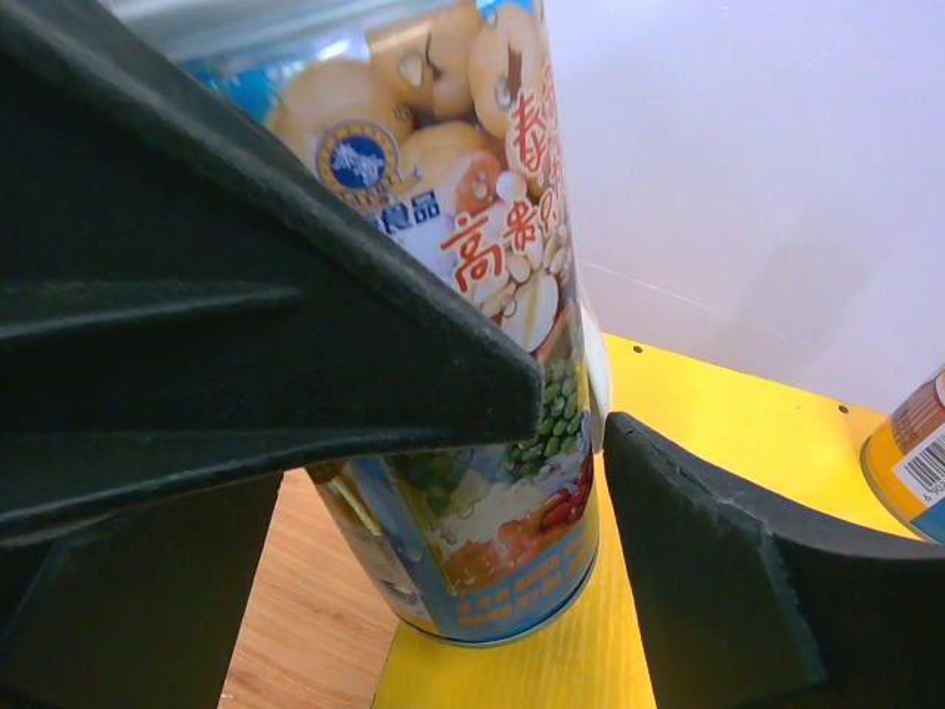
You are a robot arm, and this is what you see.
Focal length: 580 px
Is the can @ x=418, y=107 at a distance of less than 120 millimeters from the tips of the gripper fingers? yes
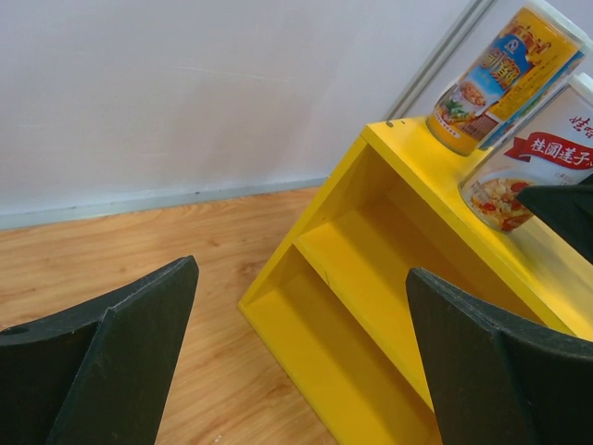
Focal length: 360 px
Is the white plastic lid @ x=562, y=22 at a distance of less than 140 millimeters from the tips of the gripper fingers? no
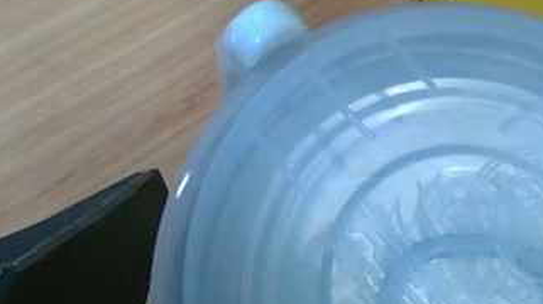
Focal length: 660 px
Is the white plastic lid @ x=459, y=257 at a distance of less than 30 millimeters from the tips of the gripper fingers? no
